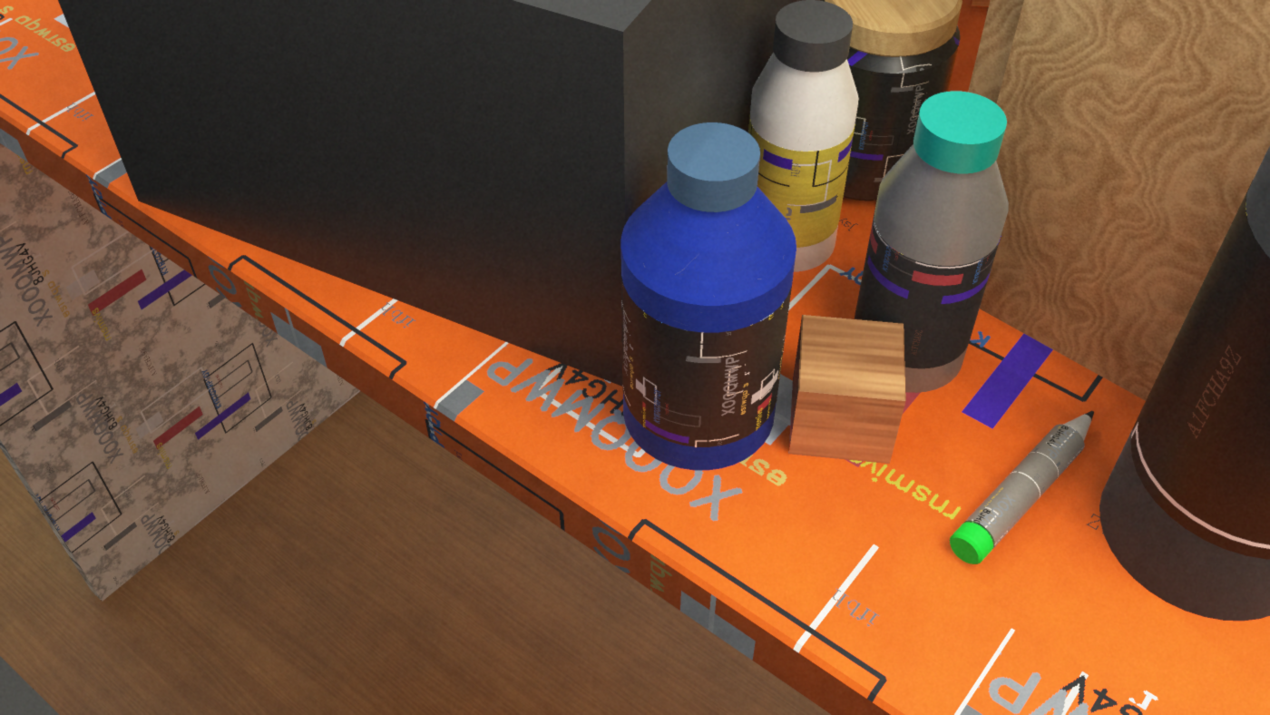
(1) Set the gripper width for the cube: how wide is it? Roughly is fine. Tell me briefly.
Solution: I'd estimate 4 cm.
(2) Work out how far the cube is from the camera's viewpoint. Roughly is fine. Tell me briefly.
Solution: The depth is 45 cm.
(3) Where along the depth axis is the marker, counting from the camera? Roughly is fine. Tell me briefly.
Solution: 45 cm or so.
